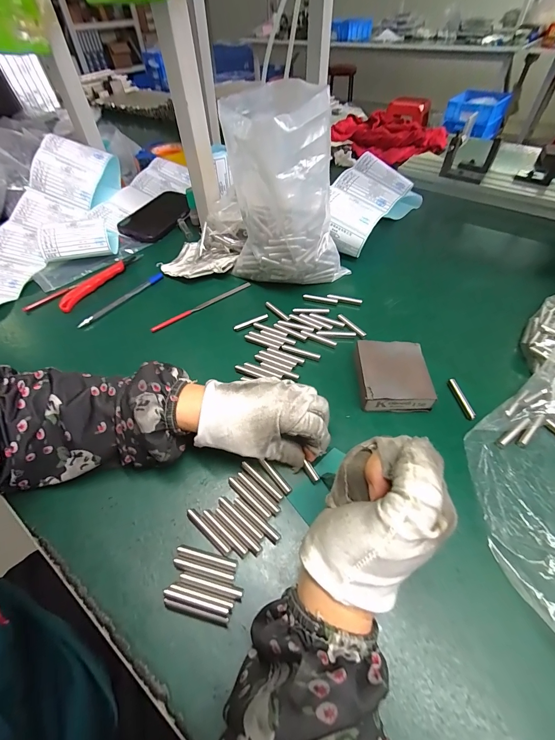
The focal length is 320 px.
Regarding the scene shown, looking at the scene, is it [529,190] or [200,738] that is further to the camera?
[529,190]

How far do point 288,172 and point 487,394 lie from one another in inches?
12.60

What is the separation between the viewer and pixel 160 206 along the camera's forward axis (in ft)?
2.024

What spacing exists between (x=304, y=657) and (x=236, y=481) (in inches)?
5.92

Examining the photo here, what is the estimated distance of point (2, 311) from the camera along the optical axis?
453mm

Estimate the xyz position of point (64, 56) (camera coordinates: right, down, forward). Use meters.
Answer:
(-0.382, -0.562, 0.573)

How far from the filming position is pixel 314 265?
1.433ft

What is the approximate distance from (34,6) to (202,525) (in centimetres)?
75.3

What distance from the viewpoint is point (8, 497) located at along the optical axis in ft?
0.923

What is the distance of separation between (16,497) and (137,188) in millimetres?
624

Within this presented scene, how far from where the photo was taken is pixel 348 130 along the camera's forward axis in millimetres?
877

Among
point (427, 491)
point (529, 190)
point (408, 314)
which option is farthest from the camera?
point (529, 190)

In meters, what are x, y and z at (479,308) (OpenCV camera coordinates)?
(0.285, -0.088, 0.452)

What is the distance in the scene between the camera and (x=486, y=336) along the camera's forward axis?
414mm

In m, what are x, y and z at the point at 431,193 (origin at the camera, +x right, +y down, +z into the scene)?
(0.322, -0.369, 0.668)

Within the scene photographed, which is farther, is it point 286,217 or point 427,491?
point 286,217

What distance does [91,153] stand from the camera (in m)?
0.591

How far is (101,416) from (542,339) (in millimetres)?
468

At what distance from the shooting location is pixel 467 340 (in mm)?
409

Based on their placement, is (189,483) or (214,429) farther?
(189,483)

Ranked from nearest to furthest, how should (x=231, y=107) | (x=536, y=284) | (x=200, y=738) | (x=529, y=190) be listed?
(x=200, y=738), (x=231, y=107), (x=536, y=284), (x=529, y=190)

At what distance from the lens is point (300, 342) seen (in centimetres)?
39.8

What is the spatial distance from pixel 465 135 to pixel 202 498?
2.725ft
